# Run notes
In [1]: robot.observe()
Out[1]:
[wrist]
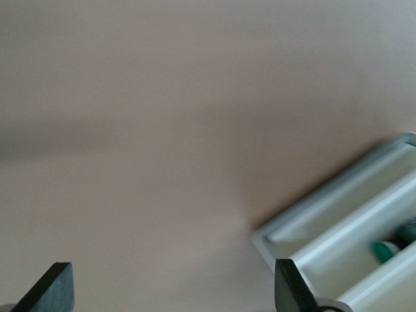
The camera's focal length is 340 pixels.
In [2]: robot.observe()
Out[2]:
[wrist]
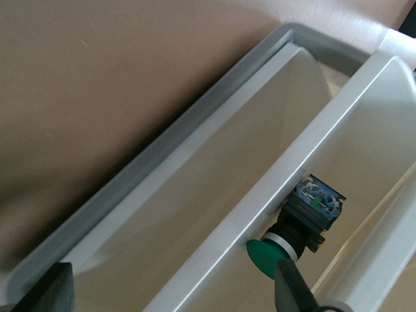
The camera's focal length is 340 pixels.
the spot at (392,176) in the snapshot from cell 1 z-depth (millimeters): 480
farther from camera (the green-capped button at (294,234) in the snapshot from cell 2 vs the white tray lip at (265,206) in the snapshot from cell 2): green-capped button
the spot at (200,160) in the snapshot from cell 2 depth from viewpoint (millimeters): 236
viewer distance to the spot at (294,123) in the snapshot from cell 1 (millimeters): 431
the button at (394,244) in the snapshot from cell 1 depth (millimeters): 474
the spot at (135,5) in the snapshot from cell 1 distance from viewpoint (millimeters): 297
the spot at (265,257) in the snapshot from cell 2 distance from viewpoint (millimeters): 234
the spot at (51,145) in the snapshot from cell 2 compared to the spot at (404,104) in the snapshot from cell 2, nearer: spot at (51,145) in the snapshot from cell 2
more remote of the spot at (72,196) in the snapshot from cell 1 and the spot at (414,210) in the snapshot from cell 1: spot at (414,210) in the snapshot from cell 1
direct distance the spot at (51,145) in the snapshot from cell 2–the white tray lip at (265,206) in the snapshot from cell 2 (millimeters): 114
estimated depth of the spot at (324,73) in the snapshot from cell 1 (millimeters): 408
